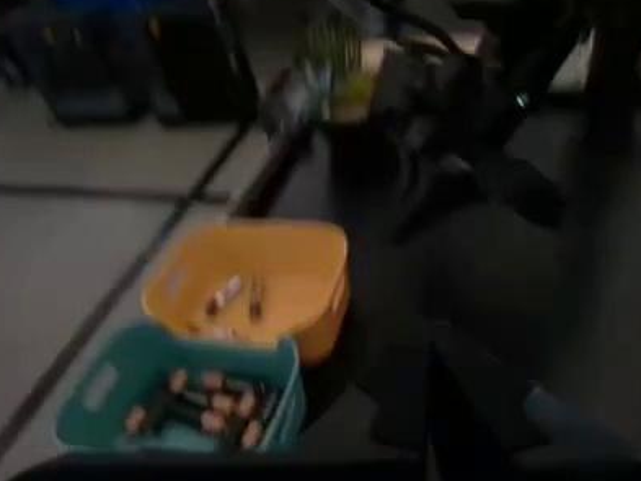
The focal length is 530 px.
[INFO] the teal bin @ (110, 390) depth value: 15.4 in
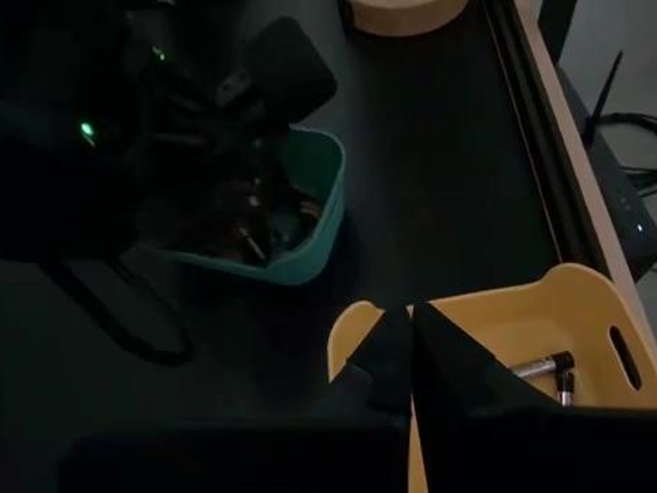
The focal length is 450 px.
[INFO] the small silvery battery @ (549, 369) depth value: 10.0 in
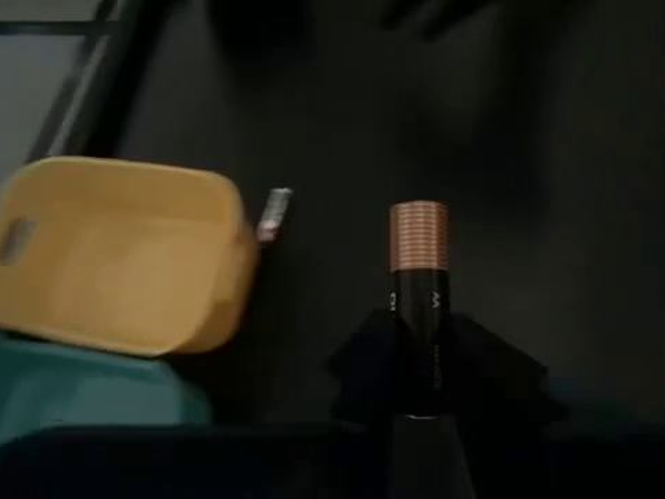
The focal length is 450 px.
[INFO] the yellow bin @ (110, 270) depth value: 12.8 in
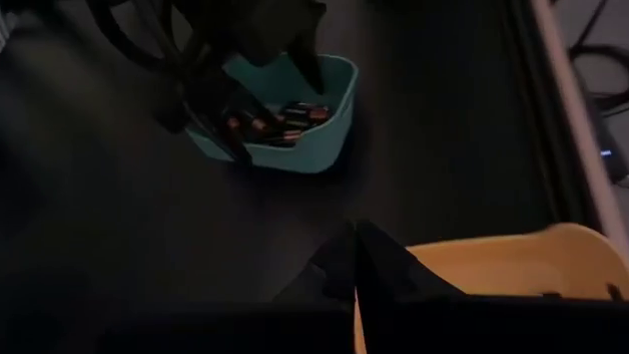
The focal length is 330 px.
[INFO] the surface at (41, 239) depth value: 14.1 in
